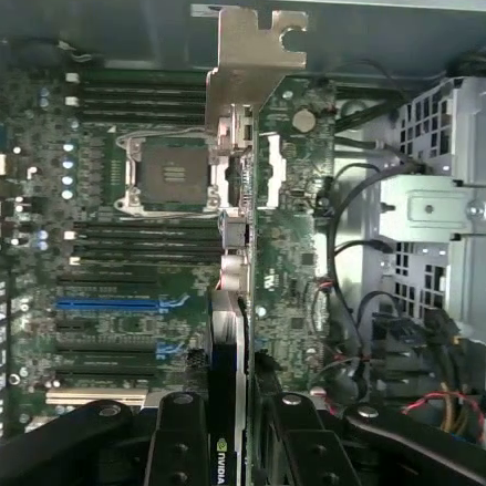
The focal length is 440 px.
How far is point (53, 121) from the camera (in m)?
0.382
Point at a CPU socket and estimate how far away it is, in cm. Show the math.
Location: (174, 176)
Endpoints: (125, 174), (224, 174)
Size in pixels = 224 - 125 = 99 px
Actual size ≈ 8.6 cm
Depth = focal length × actual size / size in pixels = 440 × 8.6 / 99 = 38.2 cm
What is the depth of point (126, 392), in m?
0.382
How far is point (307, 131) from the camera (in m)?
0.385
